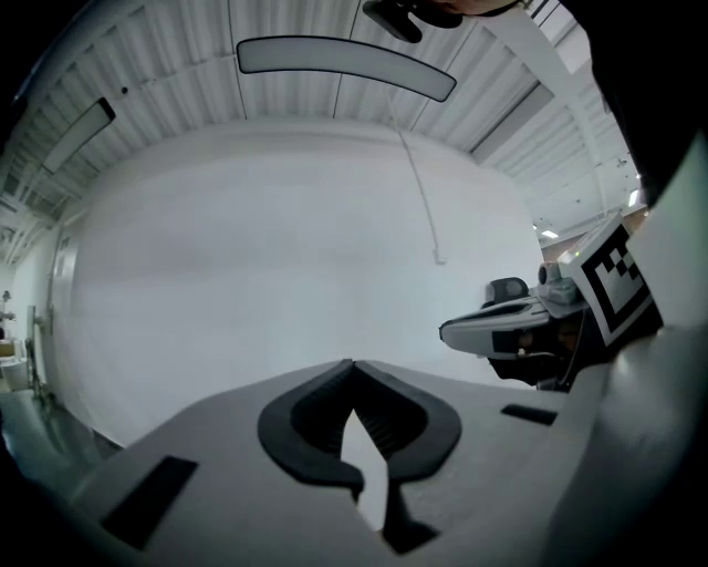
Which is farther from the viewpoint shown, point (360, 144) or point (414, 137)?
point (414, 137)

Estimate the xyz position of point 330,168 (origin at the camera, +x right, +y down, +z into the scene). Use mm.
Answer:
(-145, -716, 942)

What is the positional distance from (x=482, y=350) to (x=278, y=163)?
125.0cm

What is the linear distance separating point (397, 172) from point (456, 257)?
2.422 ft

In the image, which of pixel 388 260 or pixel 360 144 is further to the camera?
pixel 360 144

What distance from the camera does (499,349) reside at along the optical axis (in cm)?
10.8

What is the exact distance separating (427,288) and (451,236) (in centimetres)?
46.3

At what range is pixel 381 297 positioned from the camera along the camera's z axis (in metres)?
0.847

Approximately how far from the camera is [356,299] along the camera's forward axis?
81.7 cm

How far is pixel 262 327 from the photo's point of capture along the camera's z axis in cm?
69.4

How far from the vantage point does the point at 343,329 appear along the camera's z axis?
77.5 centimetres

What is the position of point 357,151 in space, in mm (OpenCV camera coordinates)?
(36, -941, 1029)

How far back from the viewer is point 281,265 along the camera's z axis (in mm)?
769

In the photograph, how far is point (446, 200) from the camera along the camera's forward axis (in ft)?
3.675

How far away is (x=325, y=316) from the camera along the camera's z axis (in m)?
0.769

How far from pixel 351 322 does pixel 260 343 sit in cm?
43.7

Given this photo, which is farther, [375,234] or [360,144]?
[360,144]
